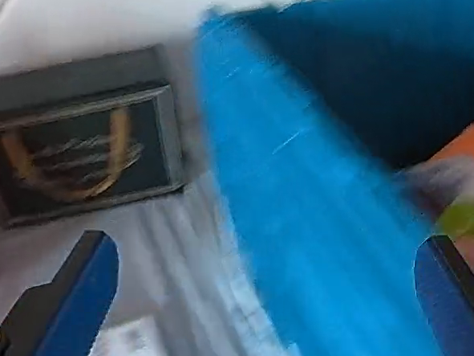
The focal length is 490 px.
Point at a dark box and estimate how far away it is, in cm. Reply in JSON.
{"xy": [74, 137], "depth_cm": 57.1}
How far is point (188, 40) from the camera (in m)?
0.77
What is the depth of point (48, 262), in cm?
56.0
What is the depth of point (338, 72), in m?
0.51
